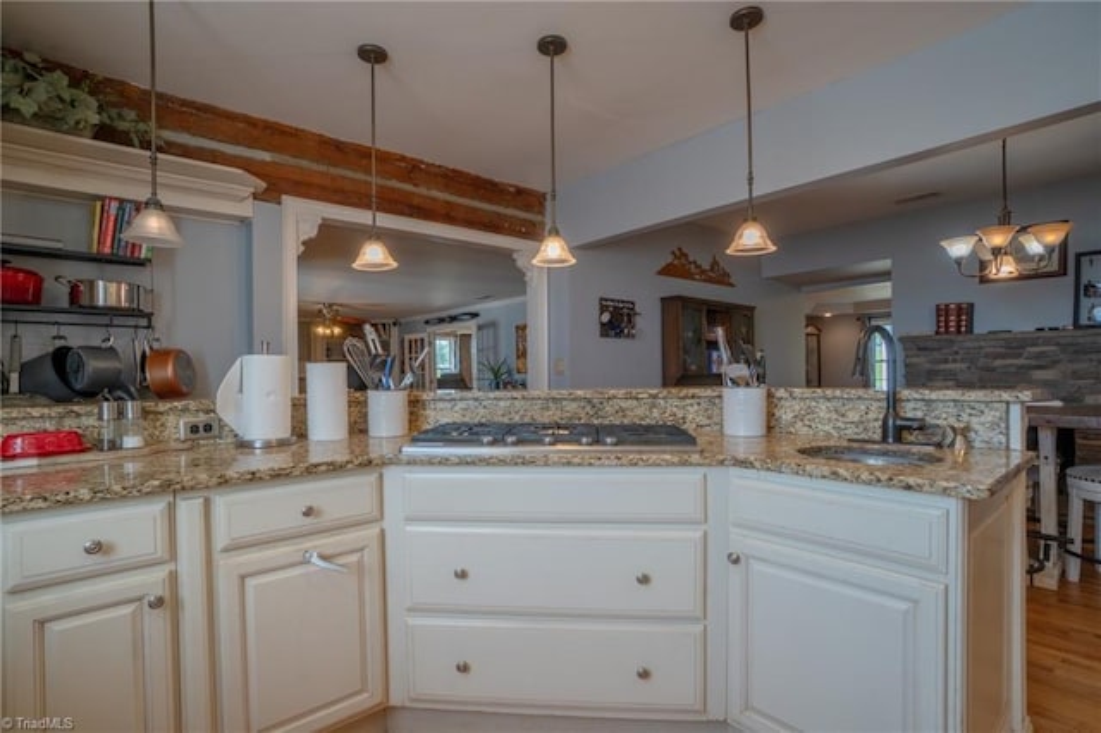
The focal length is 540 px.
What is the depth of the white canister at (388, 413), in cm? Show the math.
Endpoints: (387, 390), (387, 438)
Actual size ≈ 18.2 cm
Size in the image = 438 - 390 = 48 px
Distance from the camera = focal length · actual size / size in the image = 540 · 18.2 / 48 = 204.8 cm
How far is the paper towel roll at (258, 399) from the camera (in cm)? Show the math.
Endpoints: (254, 354), (254, 445)
Actual size ≈ 30.9 cm
Size in the image = 445 - 354 = 91 px
Distance from the camera = focal length · actual size / size in the image = 540 · 30.9 / 91 = 183.4 cm
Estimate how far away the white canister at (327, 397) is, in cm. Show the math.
Endpoints: (326, 361), (328, 441)
Actual size ≈ 28.8 cm
Size in the image = √((328 - 326)² + (441 - 361)²) = 80 px
Distance from the camera = focal length · actual size / size in the image = 540 · 28.8 / 80 = 194.4 cm
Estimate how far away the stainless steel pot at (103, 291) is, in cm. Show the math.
Endpoints: (55, 281), (142, 288)
Actual size ≈ 37.4 cm
Size in the image = √((142 - 55)² + (288 - 281)²) = 87 px
Distance from the camera = focal length · actual size / size in the image = 540 · 37.4 / 87 = 232.1 cm
